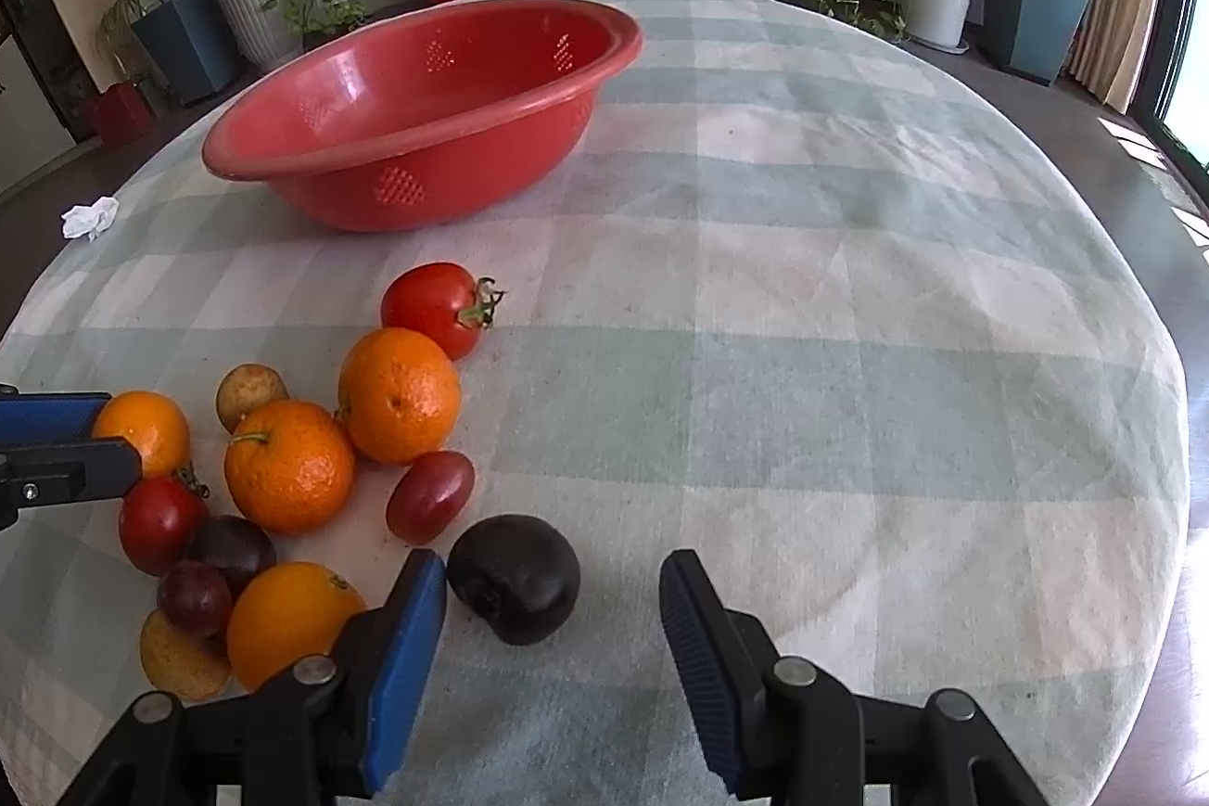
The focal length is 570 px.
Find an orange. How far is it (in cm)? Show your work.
Position in the image: (399, 380)
Opposite edges: (395, 463), (403, 328)
Size in pixels = sqrt((403 - 395)^2 + (463 - 328)^2) = 135 px
Real size ≈ 3.6 cm
Distance from the camera = focal length * real size / size in pixels = 570 * 3.6 / 135 = 15.2 cm
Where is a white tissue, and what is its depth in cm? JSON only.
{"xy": [84, 221], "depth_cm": 29.0}
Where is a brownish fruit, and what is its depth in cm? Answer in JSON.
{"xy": [255, 384], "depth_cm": 15.9}
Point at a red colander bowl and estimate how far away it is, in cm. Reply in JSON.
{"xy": [394, 154], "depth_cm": 15.3}
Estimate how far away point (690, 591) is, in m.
0.100
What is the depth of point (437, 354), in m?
0.146
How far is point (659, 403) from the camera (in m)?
0.160
